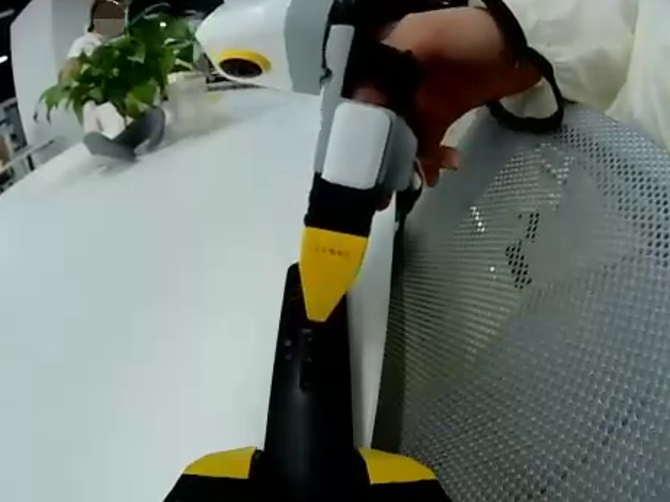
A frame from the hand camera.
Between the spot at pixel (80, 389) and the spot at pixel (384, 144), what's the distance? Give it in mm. 204 millimetres
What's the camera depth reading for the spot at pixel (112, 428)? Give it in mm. 109 millimetres
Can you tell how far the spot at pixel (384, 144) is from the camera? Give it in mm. 95 millimetres
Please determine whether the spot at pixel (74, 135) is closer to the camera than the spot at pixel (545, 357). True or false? False
